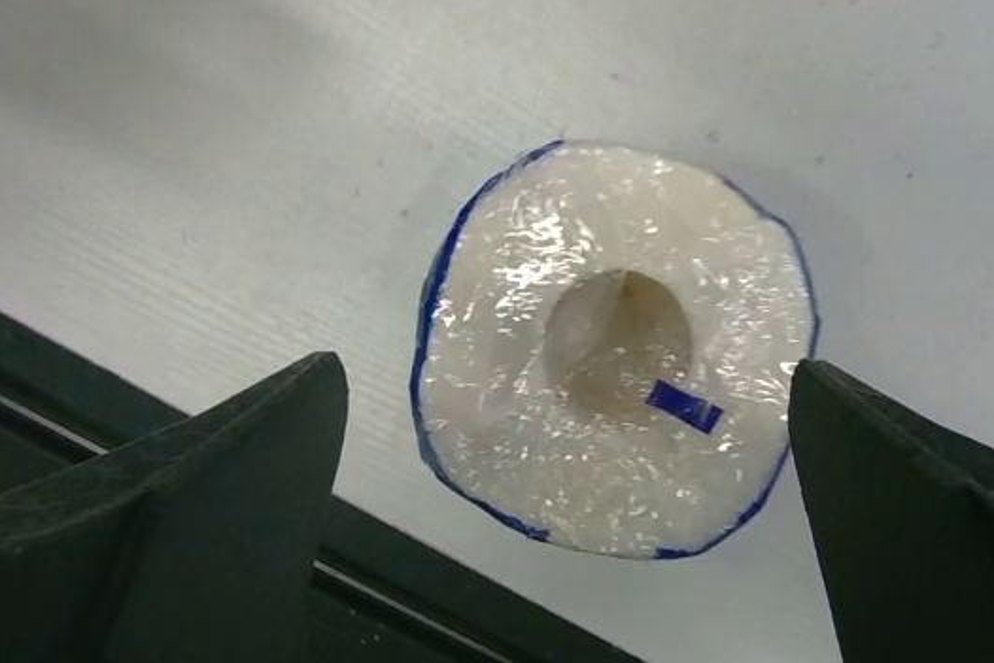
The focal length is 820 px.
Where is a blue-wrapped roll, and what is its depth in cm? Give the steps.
Location: (615, 350)
Endpoints: (561, 544), (660, 156)
Span in pixels = √((660 − 561)² + (544 − 156)²) = 400 px
True span ≈ 10.2 cm
Distance from the camera = focal length × true span / span in pixels = 820 × 10.2 / 400 = 20.9 cm
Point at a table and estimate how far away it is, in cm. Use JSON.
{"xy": [959, 63], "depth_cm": 32.8}
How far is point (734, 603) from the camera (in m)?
0.329
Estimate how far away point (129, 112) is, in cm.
30.7
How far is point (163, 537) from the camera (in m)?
0.082
